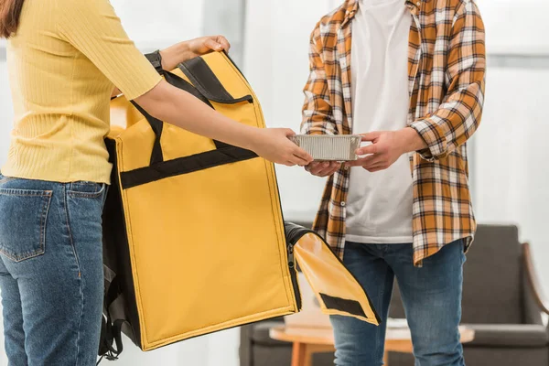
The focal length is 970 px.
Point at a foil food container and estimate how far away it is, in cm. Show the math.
Position in the image: (329, 146)
Edges: (290, 139), (360, 146)
Apparent span = sqrt((360 - 290)**2 + (146 - 139)**2) = 70 px
True span ~ 16.6 cm
Distance from the camera = focal length * true span / apparent span = 970 * 16.6 / 70 = 230.0 cm
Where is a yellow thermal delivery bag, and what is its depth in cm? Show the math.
Position in the image: (204, 225)
Edges: (149, 55), (242, 324)
Apparent span = sqrt((242 - 149)**2 + (324 - 55)**2) = 285 px
True span ~ 66.9 cm
Distance from the camera = focal length * true span / apparent span = 970 * 66.9 / 285 = 227.7 cm
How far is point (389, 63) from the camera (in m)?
2.572
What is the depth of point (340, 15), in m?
2.702
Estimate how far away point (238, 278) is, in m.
2.287
